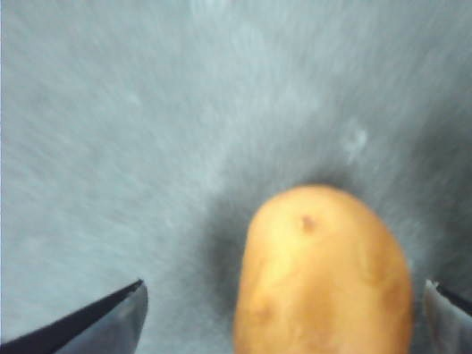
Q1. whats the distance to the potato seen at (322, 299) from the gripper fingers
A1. Approx. 0.5 in.

